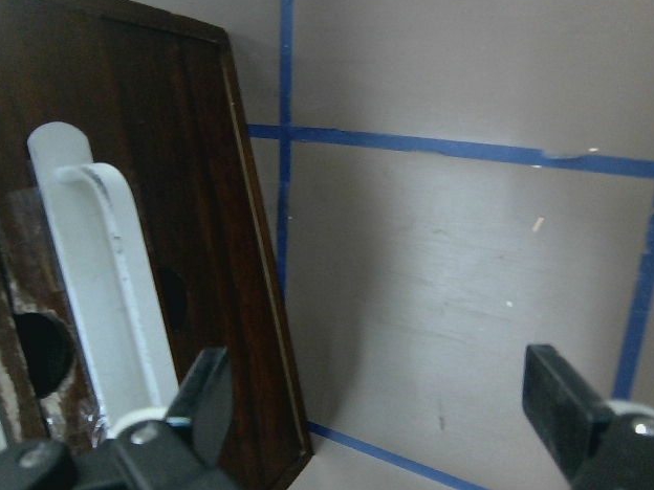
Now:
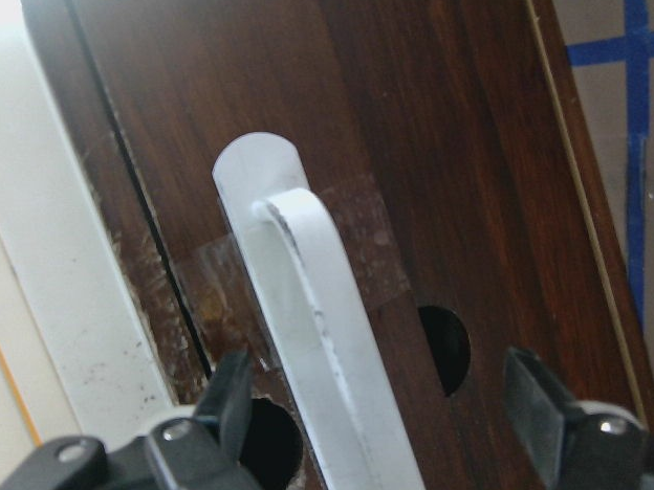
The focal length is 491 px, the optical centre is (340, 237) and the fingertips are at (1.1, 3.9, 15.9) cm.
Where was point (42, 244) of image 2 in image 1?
out of view
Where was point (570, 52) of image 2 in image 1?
[249, 128]
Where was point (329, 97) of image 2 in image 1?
[108, 113]
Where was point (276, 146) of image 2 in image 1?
[75, 134]
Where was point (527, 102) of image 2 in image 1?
[226, 151]
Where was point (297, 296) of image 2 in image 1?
[85, 237]
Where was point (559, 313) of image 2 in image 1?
[240, 285]
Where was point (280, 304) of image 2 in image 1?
[71, 241]
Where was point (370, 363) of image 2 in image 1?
[146, 276]
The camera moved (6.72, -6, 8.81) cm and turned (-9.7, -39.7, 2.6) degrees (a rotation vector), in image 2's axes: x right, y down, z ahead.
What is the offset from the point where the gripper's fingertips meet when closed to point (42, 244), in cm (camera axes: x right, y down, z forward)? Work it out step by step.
Match in image 1: out of view, so can't triangulate
Depth by eye ~ 15.0 cm
Right of the camera = (x - centre x) * depth / focal length = (42 - 340) * 15.0 / 491 = -9.1 cm
Down from the camera = (y - centre y) * depth / focal length = (244 - 237) * 15.0 / 491 = 0.2 cm
Offset = (right, down, depth) - fingertips = (-9.1, 0.2, 15.0) - (1.1, 3.9, 15.9) = (-10.2, -3.7, -0.9) cm
If I closed now, would that point be between the fingertips? no
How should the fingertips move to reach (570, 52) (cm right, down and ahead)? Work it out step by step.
Match in image 1: (249, 128)
Lens distortion: small
With the camera's turn undone = (249, 128) rotated by (9.7, 39.7, -2.6) degrees = (612, 9)
Shift in y = 9 - 52 = -43 px
Pixels from centre = 9 - 237 = -228 px
Depth = (focal length * move down - pixels from centre * move ahead) / shift = (491 * (-6) - (-228) * 8.81) / (-43) = (-2946 - (-2008.68)) / (-43) = -937.32 / (-43) = 21.8 cm
Right of the camera = (x - centre x) * depth / focal length = (570 - 340) * 21.8 / 491 = 10.2 cm
Down from the camera = (y - centre y) * depth / focal length = (52 - 237) * 21.8 / 491 = -8.2 cm
Offset = (right, down, depth) - fingertips = (10.2, -8.2, 21.8) - (1.1, 3.9, 15.9) = (9.1, -12.1, 5.9) cm
If I closed now, would that point be between the fingertips? no
